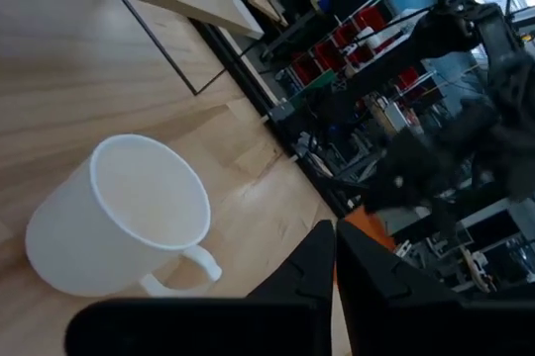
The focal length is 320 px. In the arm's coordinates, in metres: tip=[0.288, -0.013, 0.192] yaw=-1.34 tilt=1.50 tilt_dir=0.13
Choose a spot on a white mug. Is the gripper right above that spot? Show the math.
White mug: pixel (79, 233)
Going straight down, the gripper lands: below the image
Offset right in the image ~ -0.048 m
Offset up in the image ~ 0.057 m
Image right, in the arm's axes = (cos(yaw), sin(yaw)) = (cos(-1.34), sin(-1.34)) = (0.229, -0.973)
Image up, in the arm's axes = (-sin(yaw), cos(yaw)) = (0.973, 0.229)
Move = offset right * image right + offset up * image up = -0.048 * (0.229, -0.973) + 0.057 * (0.973, 0.229) = (0.044, 0.060) m
Target = tip + move = (0.288, -0.013) + (0.044, 0.060) = (0.332, 0.047) m
Distance to move = sqrt(0.044**2 + 0.060**2) = 0.074 m
Lined up (within 0.02 m)? 0.074 >= 0.02, so no
